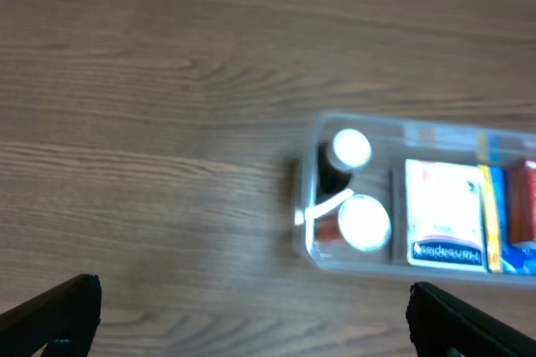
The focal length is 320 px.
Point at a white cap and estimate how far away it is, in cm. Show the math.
Position in the image: (363, 217)
Endpoints: (351, 198), (377, 249)
Size in the image = √((377 - 351)² + (249 - 198)²) = 57 px
Real size ≈ 3.7 cm
Depth = focal length · real size / size in the image = 320 · 3.7 / 57 = 20.8 cm
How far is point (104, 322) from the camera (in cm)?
31.1
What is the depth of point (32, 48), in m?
0.369
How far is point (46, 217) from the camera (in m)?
0.328
